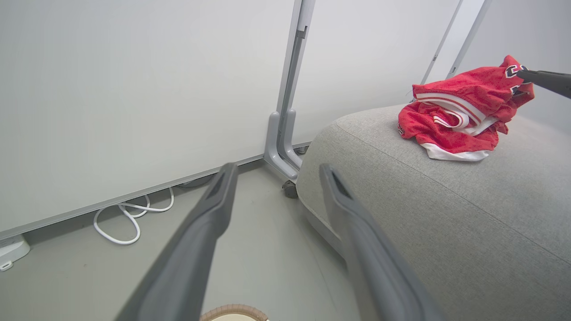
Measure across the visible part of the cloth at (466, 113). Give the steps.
True size ≈ 15.2 cm
Edge pixels: (455, 76), (481, 159)
Size in pixels = sqrt((481 - 455)^2 + (159 - 76)^2) = 87 px
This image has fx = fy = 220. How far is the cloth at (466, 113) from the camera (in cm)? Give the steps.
Distance = focal length * true size / size in pixels = 220 * 15.2 / 87 = 38.4 cm
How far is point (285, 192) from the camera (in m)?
0.730
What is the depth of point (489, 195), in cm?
30.7
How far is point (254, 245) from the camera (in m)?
0.565
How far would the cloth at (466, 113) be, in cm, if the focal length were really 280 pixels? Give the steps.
Distance = focal length * true size / size in pixels = 280 * 15.2 / 87 = 48.9 cm
